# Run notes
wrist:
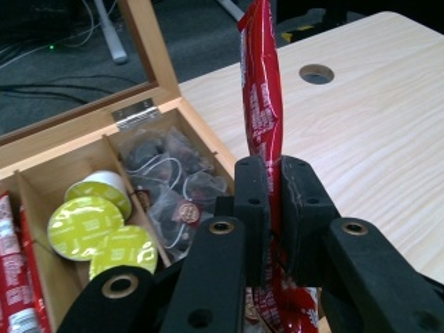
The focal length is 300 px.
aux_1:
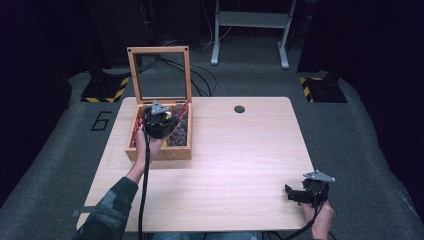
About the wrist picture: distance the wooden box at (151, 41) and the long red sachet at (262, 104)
Approximately 20.0 centimetres
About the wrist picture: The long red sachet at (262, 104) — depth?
Approximately 10.3 centimetres
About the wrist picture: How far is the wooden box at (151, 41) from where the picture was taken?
Approximately 26.7 centimetres
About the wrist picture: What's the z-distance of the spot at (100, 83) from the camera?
Approximately 153.4 centimetres
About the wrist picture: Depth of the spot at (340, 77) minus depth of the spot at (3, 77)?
Approximately -119.0 centimetres
